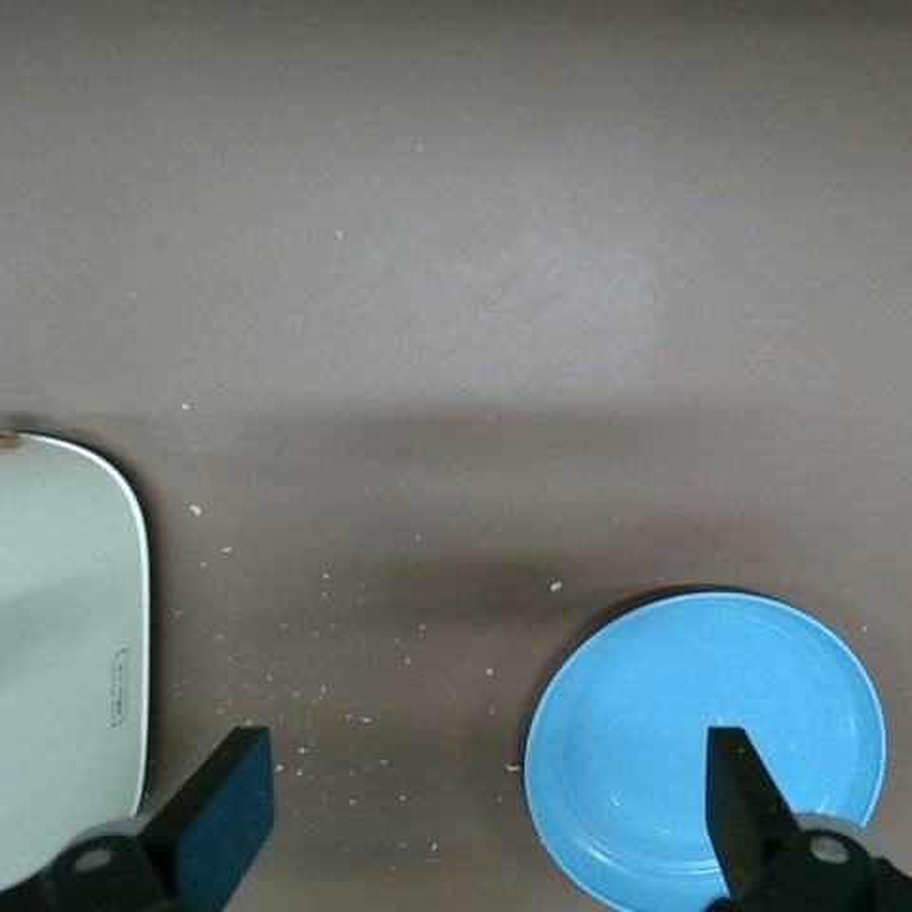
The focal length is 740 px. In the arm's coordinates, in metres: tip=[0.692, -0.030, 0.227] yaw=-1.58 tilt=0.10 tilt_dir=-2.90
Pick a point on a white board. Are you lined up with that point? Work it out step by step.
White board: at (19, 646)
Spot straight below the gripper: (507, 498)
Error right in the image ≈ -0.187 m
Error up in the image ≈ -0.026 m
Image right, in the arm's axes = (cos(yaw), sin(yaw)) = (cos(-1.58), sin(-1.58)) = (-0.009, -1.000)
Image up, in the arm's axes = (-sin(yaw), cos(yaw)) = (1.000, -0.009)
Move = error right × image right + error up × image up = -0.187 × (-0.009, -1.000) + (-0.026) × (1.000, -0.009) = (-0.024, 0.187) m
Goal = tip + move = (0.692, -0.030) + (-0.024, 0.187) = (0.668, 0.157) m
Distance to move = √((-0.024)² + 0.187²) = 0.189 m
Lined up (within 0.02 m)? 0.189 ≥ 0.02, so no
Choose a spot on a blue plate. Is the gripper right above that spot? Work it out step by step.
Blue plate: at (684, 724)
Spot straight below the gripper: (507, 498)
Error right in the image ≈ 0.096 m
Error up in the image ≈ -0.132 m
Image right, in the arm's axes = (cos(yaw), sin(yaw)) = (cos(-1.58), sin(-1.58)) = (-0.009, -1.000)
Image up, in the arm's axes = (-sin(yaw), cos(yaw)) = (1.000, -0.009)
Move = error right × image right + error up × image up = 0.096 × (-0.009, -1.000) + (-0.132) × (1.000, -0.009) = (-0.133, -0.095) m
Goal = tip + move = (0.692, -0.030) + (-0.133, -0.095) = (0.559, -0.125) m
Distance to move = √((-0.133)² + (-0.095)²) = 0.163 m
Lined up (within 0.02 m)? 0.163 ≥ 0.02, so no
